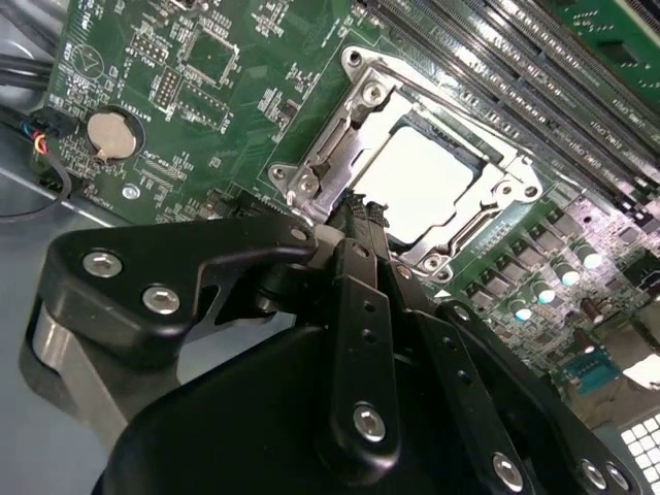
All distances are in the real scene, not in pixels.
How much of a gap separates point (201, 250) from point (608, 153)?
0.164 meters

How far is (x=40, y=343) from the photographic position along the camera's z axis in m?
0.072

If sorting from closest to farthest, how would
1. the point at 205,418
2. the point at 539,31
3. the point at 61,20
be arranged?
the point at 205,418 < the point at 539,31 < the point at 61,20

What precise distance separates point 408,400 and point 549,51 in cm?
13.4

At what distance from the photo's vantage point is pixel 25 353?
0.077 metres

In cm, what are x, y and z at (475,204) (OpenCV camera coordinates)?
(6.3, -1.7, 17.4)

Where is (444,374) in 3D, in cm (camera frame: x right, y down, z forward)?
(2.3, 2.6, 8.1)

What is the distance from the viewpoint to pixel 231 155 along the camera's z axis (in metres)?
0.175

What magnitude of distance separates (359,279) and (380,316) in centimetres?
1.7

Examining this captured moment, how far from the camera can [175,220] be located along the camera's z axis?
195mm

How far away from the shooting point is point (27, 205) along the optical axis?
173mm

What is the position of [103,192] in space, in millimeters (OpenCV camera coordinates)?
(-104, -25, 188)

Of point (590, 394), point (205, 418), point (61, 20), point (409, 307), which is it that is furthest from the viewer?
point (590, 394)

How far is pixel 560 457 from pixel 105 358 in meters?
0.086

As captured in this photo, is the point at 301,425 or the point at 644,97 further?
the point at 644,97

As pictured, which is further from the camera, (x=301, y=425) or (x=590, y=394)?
(x=590, y=394)

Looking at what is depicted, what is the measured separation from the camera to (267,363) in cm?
7.4

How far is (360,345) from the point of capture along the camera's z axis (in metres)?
0.079

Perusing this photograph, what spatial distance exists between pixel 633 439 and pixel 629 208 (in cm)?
11.9

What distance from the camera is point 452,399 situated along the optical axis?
0.247 feet

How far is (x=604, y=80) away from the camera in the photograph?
0.148 meters

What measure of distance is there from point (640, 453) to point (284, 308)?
201 millimetres

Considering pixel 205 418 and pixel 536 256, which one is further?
pixel 536 256
